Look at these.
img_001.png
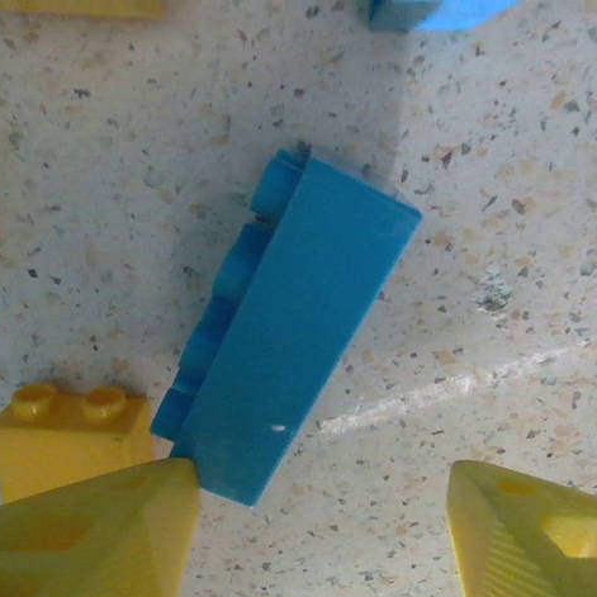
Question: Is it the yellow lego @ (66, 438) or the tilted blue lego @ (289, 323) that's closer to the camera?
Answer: the tilted blue lego

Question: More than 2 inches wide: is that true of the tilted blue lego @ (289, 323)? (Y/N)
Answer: N

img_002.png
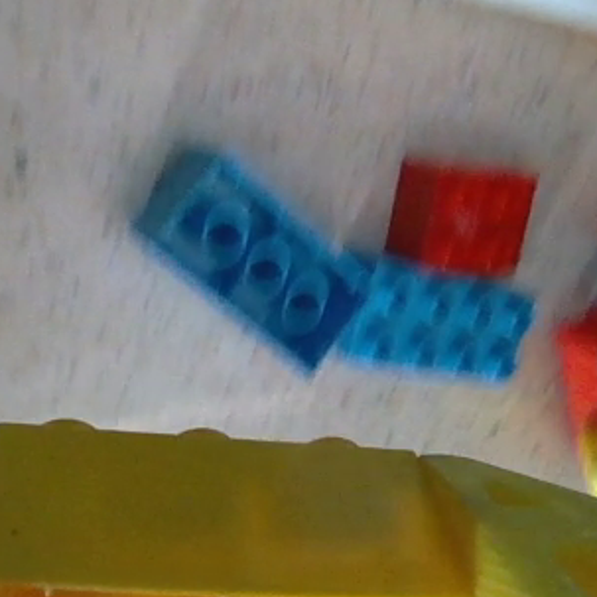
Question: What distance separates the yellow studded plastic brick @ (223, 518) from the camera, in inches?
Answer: ~3.1 inches

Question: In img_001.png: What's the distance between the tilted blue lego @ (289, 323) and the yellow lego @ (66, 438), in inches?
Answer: ~2.4 inches

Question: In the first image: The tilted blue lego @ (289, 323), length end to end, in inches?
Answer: ~2.4 inches

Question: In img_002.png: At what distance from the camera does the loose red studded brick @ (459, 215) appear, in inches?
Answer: ~8.8 inches

